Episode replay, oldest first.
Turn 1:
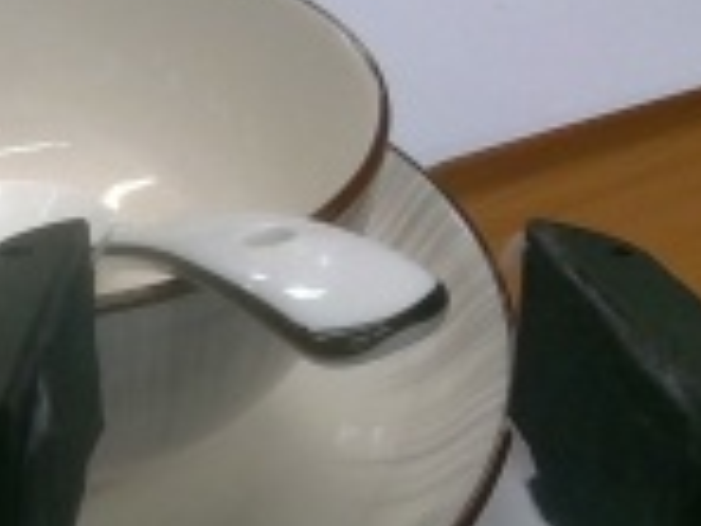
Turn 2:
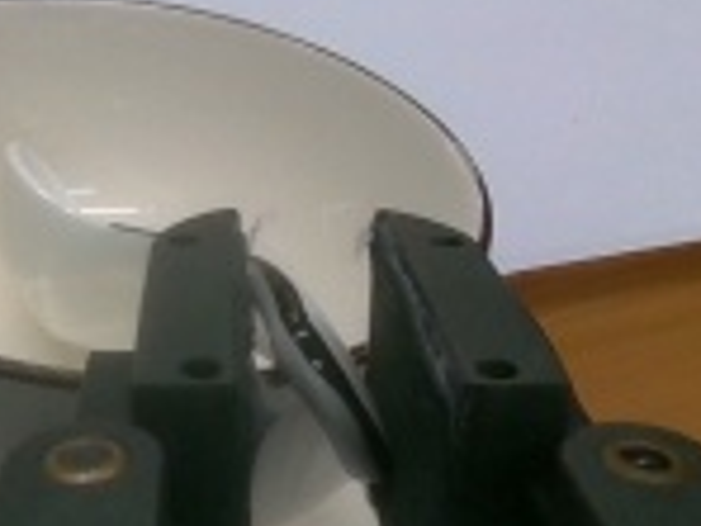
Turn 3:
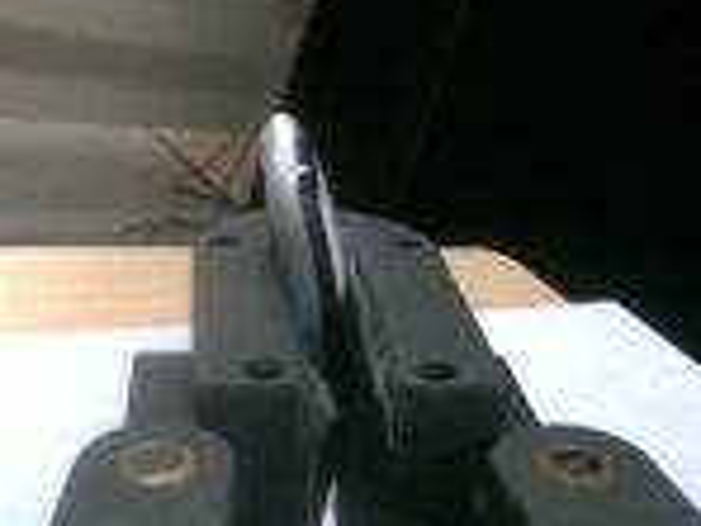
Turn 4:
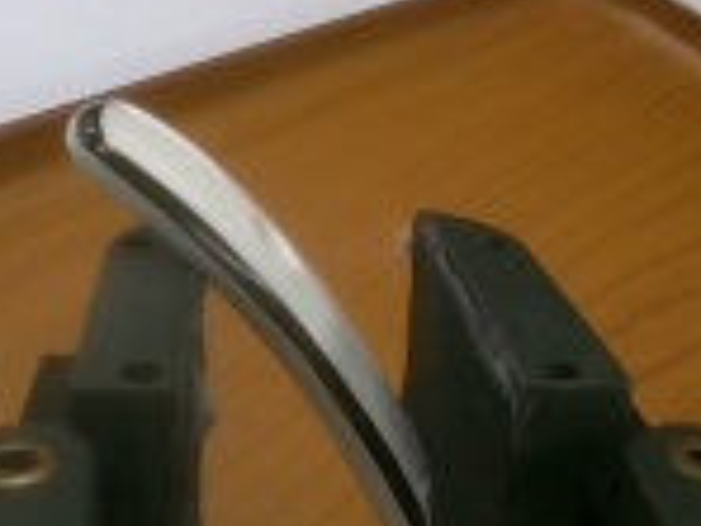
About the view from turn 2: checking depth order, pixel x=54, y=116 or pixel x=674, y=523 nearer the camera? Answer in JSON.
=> {"answer": "pixel x=674, y=523"}
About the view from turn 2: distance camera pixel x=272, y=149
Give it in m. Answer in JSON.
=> {"answer_m": 0.202}
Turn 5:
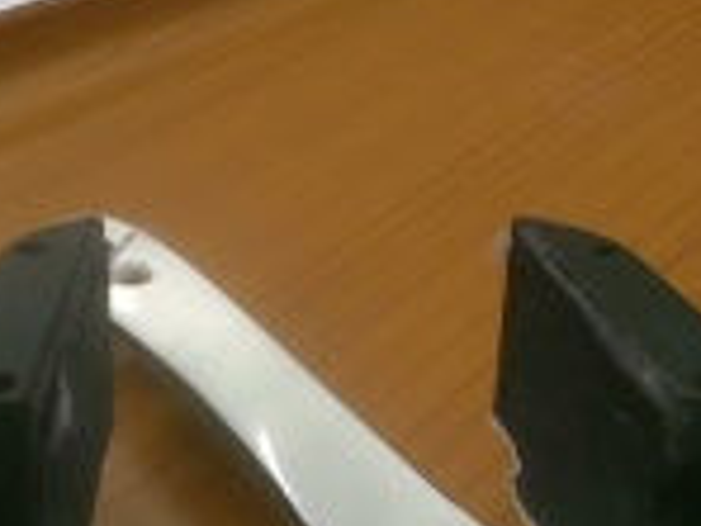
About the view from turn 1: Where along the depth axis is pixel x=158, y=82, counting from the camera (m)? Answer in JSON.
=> {"answer_m": 0.201}
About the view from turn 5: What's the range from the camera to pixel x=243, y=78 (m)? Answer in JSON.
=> {"answer_m": 0.185}
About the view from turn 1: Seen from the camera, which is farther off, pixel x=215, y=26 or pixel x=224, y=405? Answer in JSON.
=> {"answer": "pixel x=215, y=26"}
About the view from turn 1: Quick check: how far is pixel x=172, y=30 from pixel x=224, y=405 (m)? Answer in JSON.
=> {"answer_m": 0.087}
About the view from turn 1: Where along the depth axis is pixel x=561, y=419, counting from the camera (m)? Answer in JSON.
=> {"answer_m": 0.092}
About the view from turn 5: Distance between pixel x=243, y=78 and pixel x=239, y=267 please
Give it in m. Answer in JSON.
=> {"answer_m": 0.046}
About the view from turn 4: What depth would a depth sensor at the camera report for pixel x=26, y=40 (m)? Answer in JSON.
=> {"answer_m": 0.231}
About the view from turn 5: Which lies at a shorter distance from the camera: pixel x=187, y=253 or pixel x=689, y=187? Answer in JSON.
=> {"answer": "pixel x=187, y=253"}
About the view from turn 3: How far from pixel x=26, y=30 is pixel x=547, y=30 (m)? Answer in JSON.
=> {"answer_m": 0.783}
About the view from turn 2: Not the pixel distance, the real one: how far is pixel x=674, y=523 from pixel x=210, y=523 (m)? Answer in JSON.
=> {"answer_m": 0.032}
